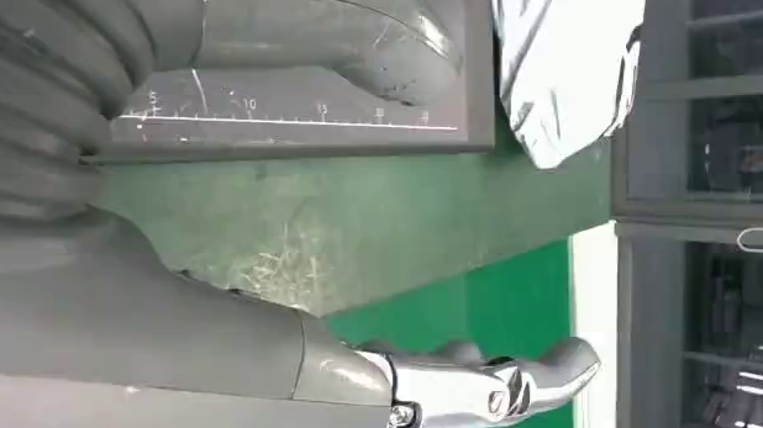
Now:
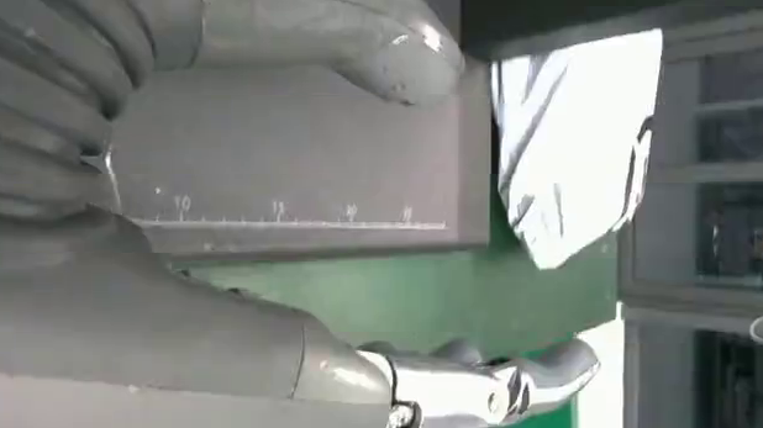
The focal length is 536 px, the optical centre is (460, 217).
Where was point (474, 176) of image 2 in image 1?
[479, 85]
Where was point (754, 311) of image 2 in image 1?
[743, 223]
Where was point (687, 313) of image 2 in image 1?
[677, 227]
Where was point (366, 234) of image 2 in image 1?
[388, 135]
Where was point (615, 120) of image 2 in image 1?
[606, 30]
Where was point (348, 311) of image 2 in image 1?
[374, 206]
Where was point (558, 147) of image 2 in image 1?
[554, 56]
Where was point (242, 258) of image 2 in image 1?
[289, 153]
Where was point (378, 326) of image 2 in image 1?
[399, 220]
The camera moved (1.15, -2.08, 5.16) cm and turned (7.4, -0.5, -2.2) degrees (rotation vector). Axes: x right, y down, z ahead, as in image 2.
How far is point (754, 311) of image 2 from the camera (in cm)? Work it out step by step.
In image 1: (743, 223)
Lens distortion: small
Corrected for the turn = (743, 223) rotated by (-7.4, 0.5, 2.2) degrees = (750, 304)
Shift in y = 304 − 311 = -7 px, too small to triangulate
Depth ≈ 209.1 cm
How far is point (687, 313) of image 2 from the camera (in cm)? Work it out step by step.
In image 1: (677, 227)
Lens distortion: small
Corrected for the turn = (677, 227) rotated by (-7.4, 0.5, 2.2) degrees = (683, 306)
Shift in y = 306 − 313 = -7 px, too small to triangulate
Depth ≈ 221.7 cm
